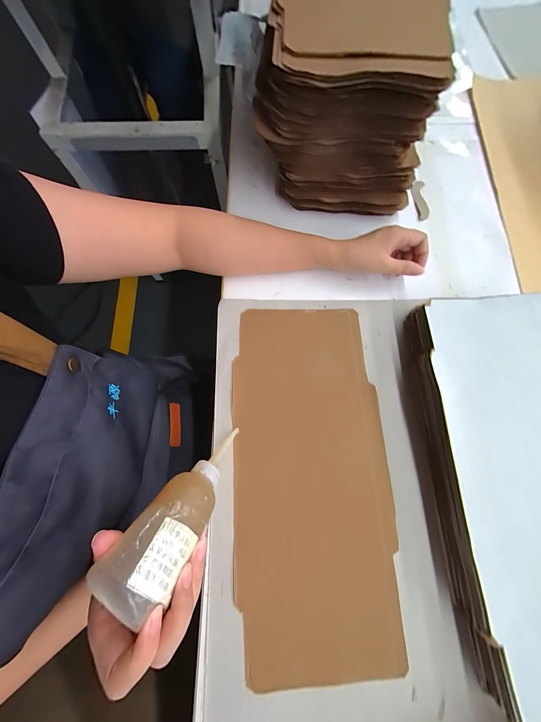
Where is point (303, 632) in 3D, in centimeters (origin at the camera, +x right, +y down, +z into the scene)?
(3.7, 30.4, 25.9)

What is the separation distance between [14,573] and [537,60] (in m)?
1.444

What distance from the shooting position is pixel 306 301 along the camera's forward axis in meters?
0.349

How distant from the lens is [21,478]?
0.578 ft

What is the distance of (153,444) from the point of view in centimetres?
32.3

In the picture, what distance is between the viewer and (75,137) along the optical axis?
54.6 centimetres

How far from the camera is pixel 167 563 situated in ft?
0.576

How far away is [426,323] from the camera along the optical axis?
1.006 ft

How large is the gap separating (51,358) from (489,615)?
0.473m

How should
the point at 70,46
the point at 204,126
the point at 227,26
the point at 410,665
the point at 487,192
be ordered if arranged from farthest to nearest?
the point at 70,46 > the point at 204,126 > the point at 227,26 > the point at 487,192 > the point at 410,665

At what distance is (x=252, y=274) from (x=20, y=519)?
339mm

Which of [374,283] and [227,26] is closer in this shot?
[374,283]

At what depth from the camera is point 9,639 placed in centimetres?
17.9

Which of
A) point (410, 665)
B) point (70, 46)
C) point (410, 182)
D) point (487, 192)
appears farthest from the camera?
point (70, 46)

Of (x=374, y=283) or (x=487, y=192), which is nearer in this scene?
(x=374, y=283)

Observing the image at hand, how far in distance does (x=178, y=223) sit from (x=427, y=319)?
343mm

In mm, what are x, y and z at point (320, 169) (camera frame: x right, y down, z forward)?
(70, -265, 319)

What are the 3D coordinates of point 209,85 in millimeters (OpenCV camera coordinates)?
(-157, -707, 594)

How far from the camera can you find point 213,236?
300 mm

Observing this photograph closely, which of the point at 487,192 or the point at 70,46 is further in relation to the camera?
the point at 70,46

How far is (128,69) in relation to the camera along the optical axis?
1.913ft

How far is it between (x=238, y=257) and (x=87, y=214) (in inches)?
6.33

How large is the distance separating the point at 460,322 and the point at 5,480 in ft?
1.567
